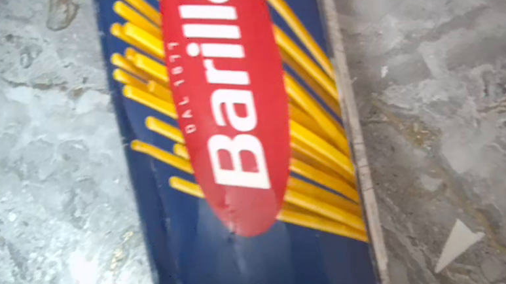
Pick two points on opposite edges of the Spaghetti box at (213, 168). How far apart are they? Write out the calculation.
Actual size ≈ 6.2 cm
Endpoints: (132, 184), (356, 142)
Size in the image = √((356 − 132)² + (184 − 142)²) = 228 px
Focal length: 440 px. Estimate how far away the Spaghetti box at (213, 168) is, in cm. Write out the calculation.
Depth = focal length × actual size ÷ size in the image = 440 × 6.2 ÷ 228 = 12.0 cm
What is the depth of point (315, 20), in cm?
12.0
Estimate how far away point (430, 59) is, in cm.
15.5
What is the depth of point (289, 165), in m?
0.113
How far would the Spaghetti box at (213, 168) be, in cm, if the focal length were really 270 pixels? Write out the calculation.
Depth = focal length × actual size ÷ size in the image = 270 × 6.2 ÷ 228 = 7.3 cm
